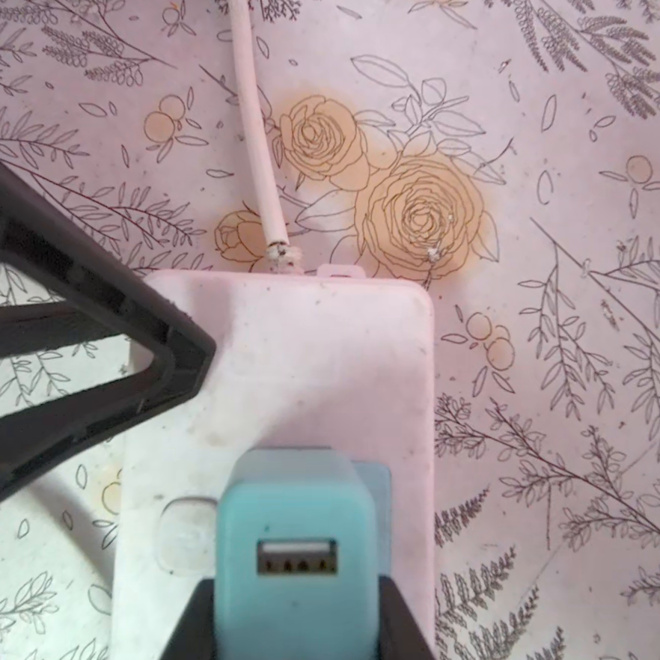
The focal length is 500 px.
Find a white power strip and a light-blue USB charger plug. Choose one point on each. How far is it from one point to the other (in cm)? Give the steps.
White power strip: pixel (323, 367), depth: about 12.6 cm
Light-blue USB charger plug: pixel (303, 542), depth: about 7.7 cm
Gap across the image: about 2.2 cm
Depth gap = 12.6 - 7.7 = 4.9 cm
Distance = sqrt(gap across the image^2 + depth gap^2) = sqrt(2.2^2 + 4.9^2) = 5.4 cm
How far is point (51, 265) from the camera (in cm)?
7.5
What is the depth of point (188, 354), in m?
0.112
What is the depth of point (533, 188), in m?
0.167
